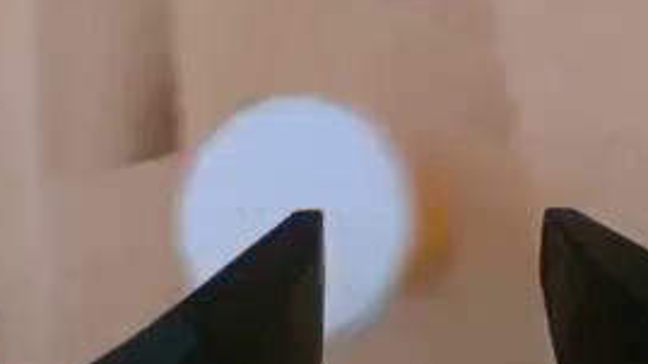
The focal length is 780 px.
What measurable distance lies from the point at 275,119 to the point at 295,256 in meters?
0.078

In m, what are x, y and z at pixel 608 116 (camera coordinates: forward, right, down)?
(0.190, 0.071, -0.016)

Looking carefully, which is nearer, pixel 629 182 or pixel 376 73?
pixel 629 182

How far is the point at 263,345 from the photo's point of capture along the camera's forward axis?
71mm

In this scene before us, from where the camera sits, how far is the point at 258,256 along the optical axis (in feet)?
0.293

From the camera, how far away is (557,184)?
19.4 centimetres

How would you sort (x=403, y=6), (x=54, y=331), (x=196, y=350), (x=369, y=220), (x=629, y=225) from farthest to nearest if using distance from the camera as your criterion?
(x=54, y=331)
(x=403, y=6)
(x=629, y=225)
(x=369, y=220)
(x=196, y=350)

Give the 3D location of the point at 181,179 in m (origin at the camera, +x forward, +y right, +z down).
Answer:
(0.228, -0.041, -0.001)

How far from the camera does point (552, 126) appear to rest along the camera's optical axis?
195mm

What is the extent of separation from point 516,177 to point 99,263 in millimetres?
123

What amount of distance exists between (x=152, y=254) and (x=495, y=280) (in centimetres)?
9.8

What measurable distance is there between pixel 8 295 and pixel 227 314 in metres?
0.192

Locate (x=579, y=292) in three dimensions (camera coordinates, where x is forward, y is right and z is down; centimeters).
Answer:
(9.1, 3.0, 1.3)

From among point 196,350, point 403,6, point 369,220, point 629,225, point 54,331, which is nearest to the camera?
point 196,350

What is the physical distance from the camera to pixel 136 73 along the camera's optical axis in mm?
235

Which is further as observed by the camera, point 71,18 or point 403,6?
point 71,18

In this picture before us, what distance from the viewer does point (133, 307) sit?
0.757ft

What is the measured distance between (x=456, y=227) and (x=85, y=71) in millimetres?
123

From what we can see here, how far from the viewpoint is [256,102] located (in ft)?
0.726

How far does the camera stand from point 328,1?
8.50 inches

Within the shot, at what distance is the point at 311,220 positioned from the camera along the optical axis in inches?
4.04

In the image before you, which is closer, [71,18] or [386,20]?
[386,20]

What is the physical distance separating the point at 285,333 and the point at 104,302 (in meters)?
0.168
